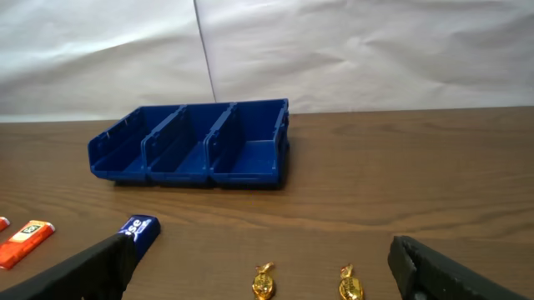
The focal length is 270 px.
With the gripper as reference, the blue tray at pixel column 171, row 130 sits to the left.
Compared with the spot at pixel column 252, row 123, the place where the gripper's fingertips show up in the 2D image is lower.
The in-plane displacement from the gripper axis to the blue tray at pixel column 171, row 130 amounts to 16.5 cm left and 11.1 cm down.
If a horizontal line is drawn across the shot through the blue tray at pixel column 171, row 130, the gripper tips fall below it.
